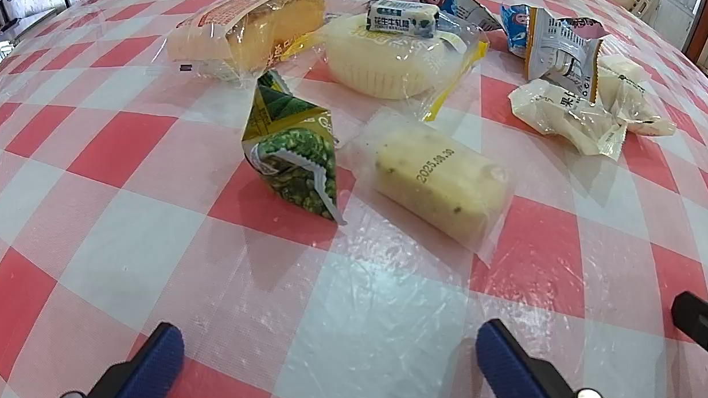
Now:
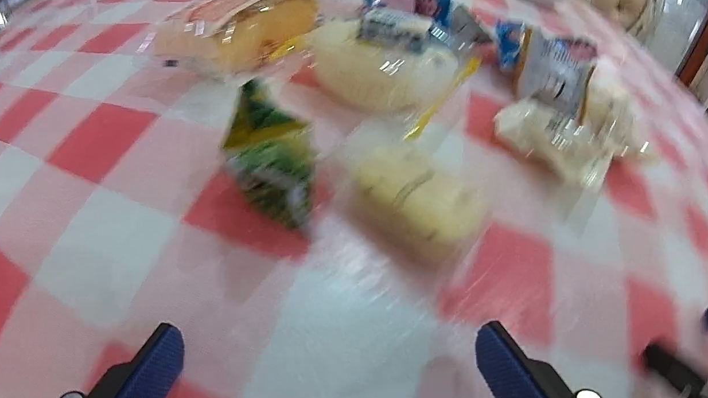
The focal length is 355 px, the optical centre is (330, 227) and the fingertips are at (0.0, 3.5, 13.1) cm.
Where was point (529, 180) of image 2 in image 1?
[548, 155]
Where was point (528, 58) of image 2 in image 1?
[535, 38]
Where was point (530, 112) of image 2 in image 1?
[543, 90]
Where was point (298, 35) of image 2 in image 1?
[308, 32]
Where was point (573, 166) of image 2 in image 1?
[590, 140]
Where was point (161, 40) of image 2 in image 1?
[173, 46]
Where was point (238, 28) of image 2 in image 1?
[249, 29]
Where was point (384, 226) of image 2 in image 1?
[409, 206]
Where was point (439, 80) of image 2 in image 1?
[449, 63]
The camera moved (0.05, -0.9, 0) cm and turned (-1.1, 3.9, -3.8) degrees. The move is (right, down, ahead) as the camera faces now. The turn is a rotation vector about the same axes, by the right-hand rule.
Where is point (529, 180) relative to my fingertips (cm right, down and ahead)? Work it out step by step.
In image 1: (548, 155)
Lens distortion: too large to triangulate
Depth by eye ≈ 17.6 cm
Right of the camera ≈ 11.2 cm
Down from the camera ≈ -2.6 cm
From the fingertips = (right, down, depth) − fingertips = (11.2, -2.6, 17.6) − (0.0, 3.5, 13.1) = (11.2, -6.1, 4.5) cm
Between the fingers? no
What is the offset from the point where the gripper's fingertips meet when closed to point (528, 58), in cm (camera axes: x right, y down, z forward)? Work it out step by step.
In image 1: (535, 38)
Lens distortion: too large to triangulate
Depth by eye ≈ 20.5 cm
Right of the camera ≈ 14.2 cm
Down from the camera ≈ -12.1 cm
From the fingertips = (right, down, depth) − fingertips = (14.2, -12.1, 20.5) − (0.0, 3.5, 13.1) = (14.2, -15.6, 7.4) cm
Between the fingers? no
